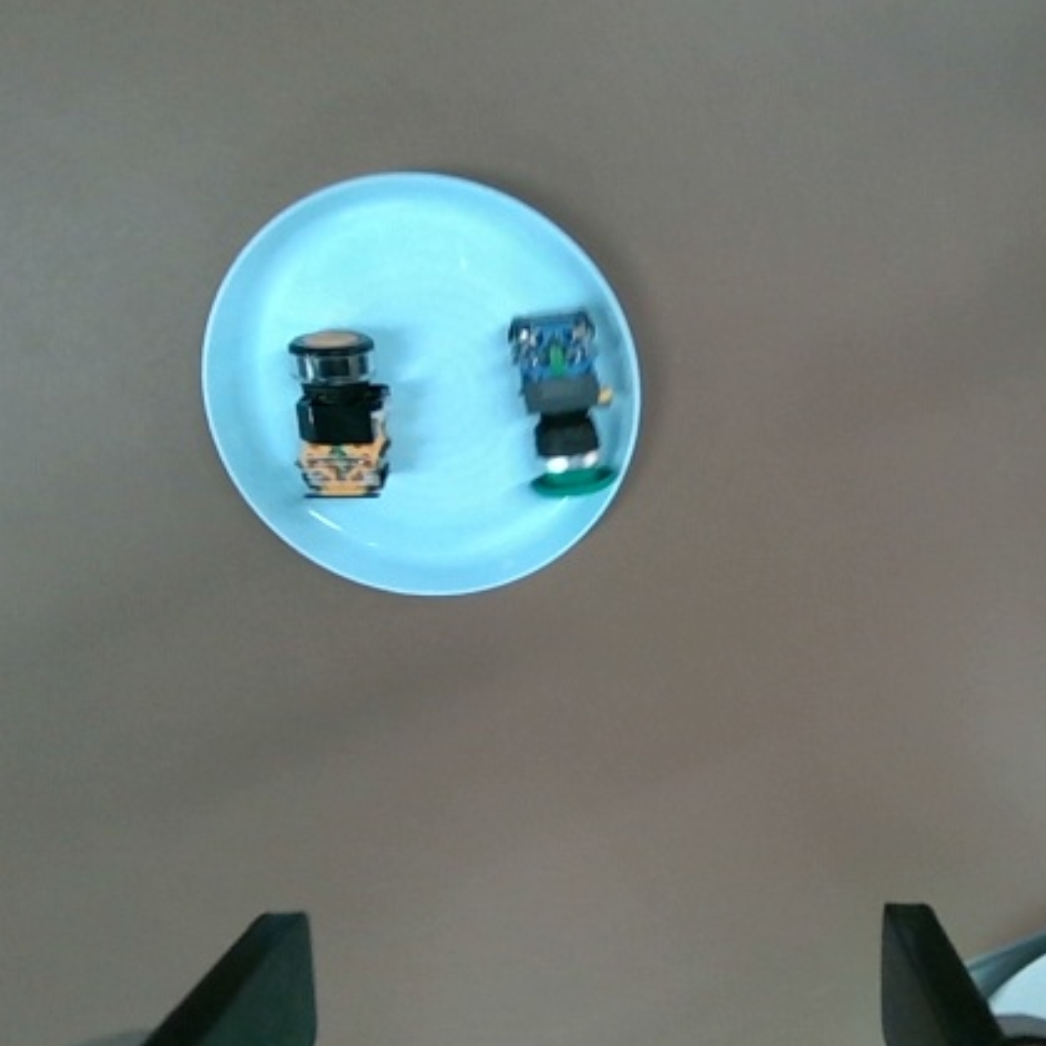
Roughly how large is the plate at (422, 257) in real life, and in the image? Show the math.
True size ~ 18.5 cm
Edges: (202, 383), (641, 383)
Size in the image = 641 - 202 = 439 px
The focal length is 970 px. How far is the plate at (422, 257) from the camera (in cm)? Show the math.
Depth = focal length * true size / size in the image = 970 * 18.5 / 439 = 40.9 cm
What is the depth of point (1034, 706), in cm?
54.2
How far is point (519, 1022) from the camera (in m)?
0.590
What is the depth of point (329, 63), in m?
0.378
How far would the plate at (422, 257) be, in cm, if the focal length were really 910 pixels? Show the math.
Depth = focal length * true size / size in the image = 910 * 18.5 / 439 = 38.3 cm
